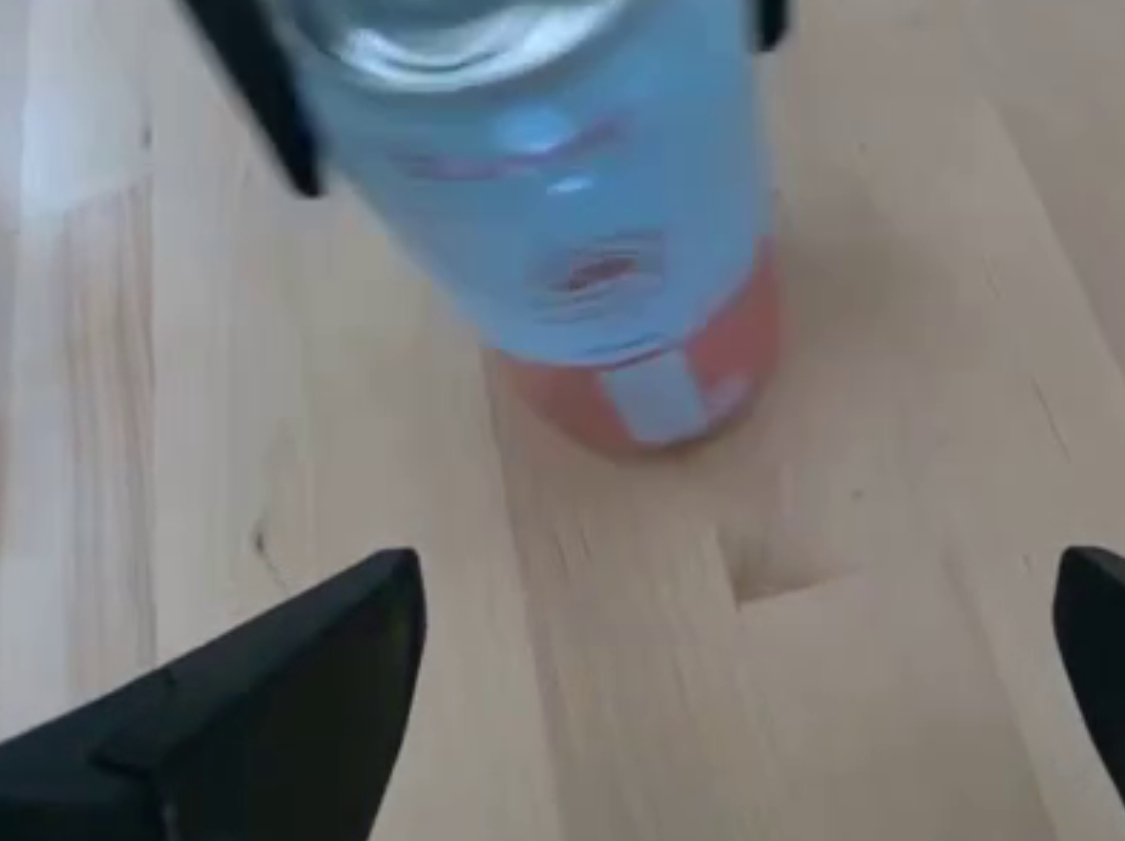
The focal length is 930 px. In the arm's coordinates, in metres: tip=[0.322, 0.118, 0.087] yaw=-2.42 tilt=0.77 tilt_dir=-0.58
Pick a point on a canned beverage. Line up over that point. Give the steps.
Canned beverage: pixel (519, 44)
Where the gripper would land: (824, 673)
Gap right in the picture ≈ -0.021 m
Gap up in the picture ≈ 0.060 m
Picture right, in the arm's axes = (cos(yaw), sin(yaw)) = (cos(-2.42), sin(-2.42)) = (-0.751, -0.661)
Picture up, in the arm's axes = (-sin(yaw), cos(yaw)) = (0.661, -0.751)
Move = gap right * picture right + gap up * picture up = -0.021 * (-0.751, -0.661) + 0.060 * (0.661, -0.751) = (0.055, -0.031) m
New position = tip + move = (0.322, 0.118) + (0.055, -0.031) = (0.377, 0.087) m
Length of the move = sqrt(0.055^2 + (-0.031)^2) = 0.063 m
Lined up before moving (within 0.02 m)? 0.063 >= 0.02, so no
